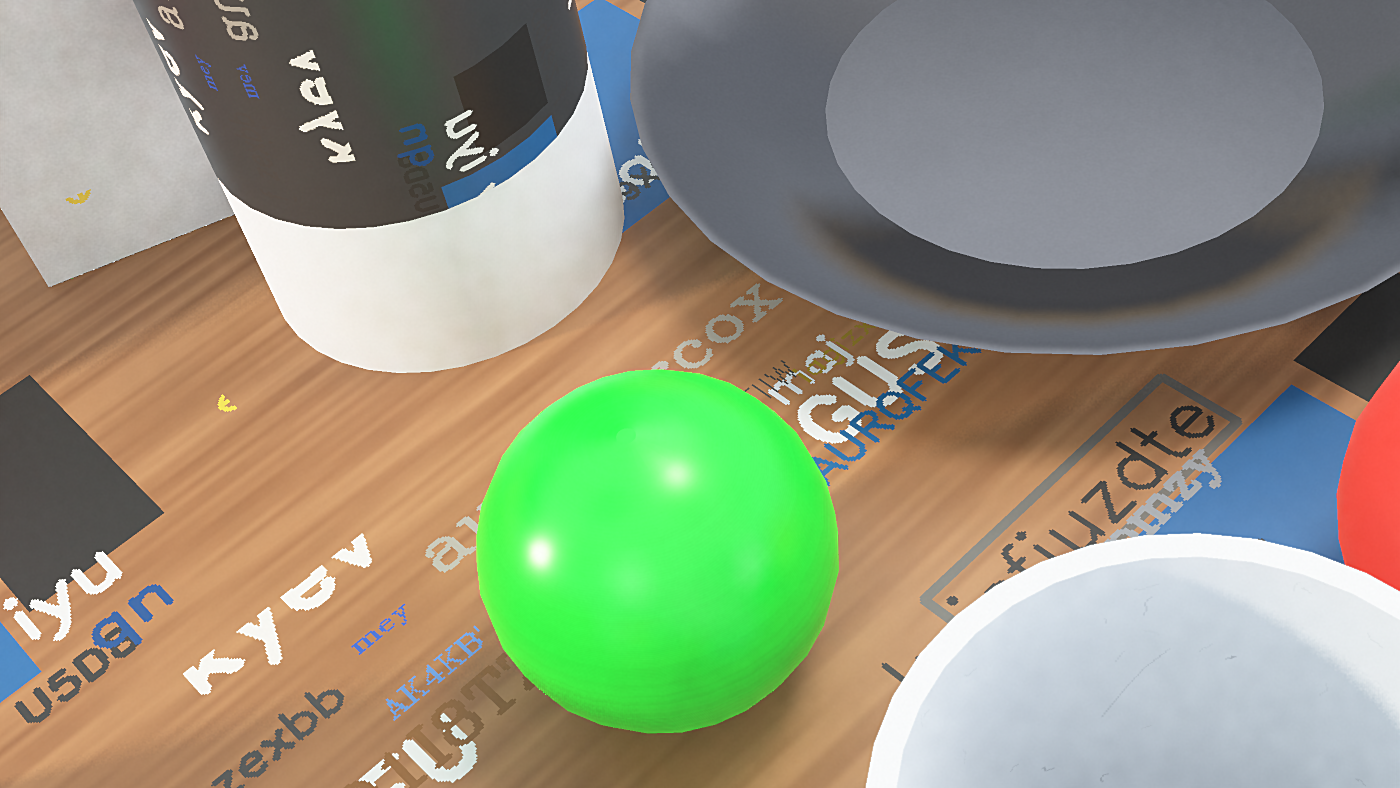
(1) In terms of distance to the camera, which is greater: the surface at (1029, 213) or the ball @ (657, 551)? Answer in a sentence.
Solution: Comparing how far the surface at (1029, 213) and the ball @ (657, 551) are from the camera, the farther is the surface at (1029, 213).
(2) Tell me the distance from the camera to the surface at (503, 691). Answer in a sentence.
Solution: Measured from the camera, the surface at (503, 691) is 0.299 metres away.
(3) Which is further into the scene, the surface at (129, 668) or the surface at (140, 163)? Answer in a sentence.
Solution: As for the surface at (129, 668) and the surface at (140, 163), the farther away is the surface at (140, 163).
